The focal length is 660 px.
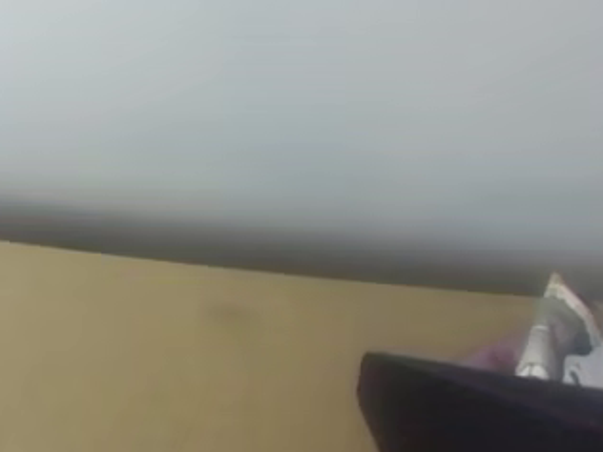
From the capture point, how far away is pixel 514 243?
24.32 inches

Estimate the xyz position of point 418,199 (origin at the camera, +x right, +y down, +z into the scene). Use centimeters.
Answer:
(10.4, -2.3, 57.1)

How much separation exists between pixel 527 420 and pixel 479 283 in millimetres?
605

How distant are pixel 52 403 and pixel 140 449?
60mm

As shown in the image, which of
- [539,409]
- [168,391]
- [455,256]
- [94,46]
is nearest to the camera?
[539,409]

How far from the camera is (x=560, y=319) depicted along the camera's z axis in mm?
322

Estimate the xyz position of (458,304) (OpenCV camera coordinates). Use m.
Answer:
(0.118, 0.058, 0.477)

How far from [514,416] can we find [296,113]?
445mm

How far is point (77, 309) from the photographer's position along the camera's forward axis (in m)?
0.409

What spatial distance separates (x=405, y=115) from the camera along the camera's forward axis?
0.509 m

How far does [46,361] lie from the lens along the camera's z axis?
14.81 inches

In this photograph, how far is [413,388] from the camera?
0.322ft

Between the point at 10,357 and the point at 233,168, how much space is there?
24.3cm

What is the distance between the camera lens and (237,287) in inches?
17.75

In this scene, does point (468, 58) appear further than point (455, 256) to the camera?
No

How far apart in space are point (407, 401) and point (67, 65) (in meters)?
0.433

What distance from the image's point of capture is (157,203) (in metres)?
0.559

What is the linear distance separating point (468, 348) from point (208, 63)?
27.7 cm

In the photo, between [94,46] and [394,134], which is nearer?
[94,46]

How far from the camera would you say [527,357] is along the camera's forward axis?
32.0 centimetres

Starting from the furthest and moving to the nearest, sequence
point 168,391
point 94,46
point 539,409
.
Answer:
point 94,46, point 168,391, point 539,409

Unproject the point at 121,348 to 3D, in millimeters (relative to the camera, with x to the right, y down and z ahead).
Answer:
(-111, 78, 396)
